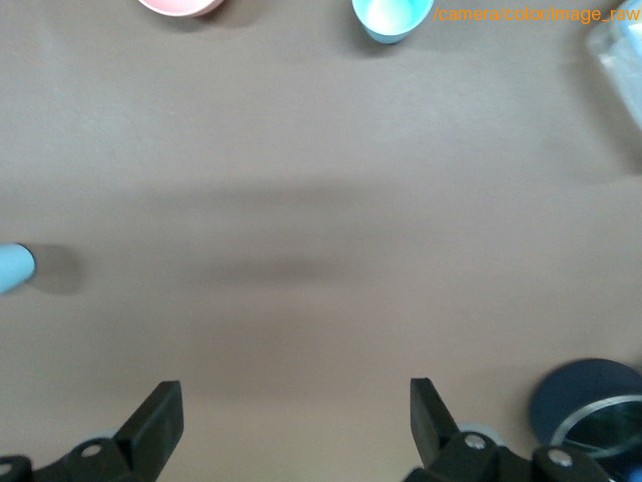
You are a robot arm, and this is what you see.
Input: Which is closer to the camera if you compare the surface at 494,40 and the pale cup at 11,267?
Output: The surface at 494,40.
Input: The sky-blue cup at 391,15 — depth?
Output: 17.0 in.
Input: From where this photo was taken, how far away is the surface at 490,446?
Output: 4.0 in.
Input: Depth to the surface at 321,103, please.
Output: 18.5 in.
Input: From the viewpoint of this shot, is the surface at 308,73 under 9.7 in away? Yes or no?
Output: No.
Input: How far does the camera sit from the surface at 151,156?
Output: 20.3 in.
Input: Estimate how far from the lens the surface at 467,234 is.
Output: 19.2 in.
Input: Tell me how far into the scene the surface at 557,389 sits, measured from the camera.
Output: 19.3 in.
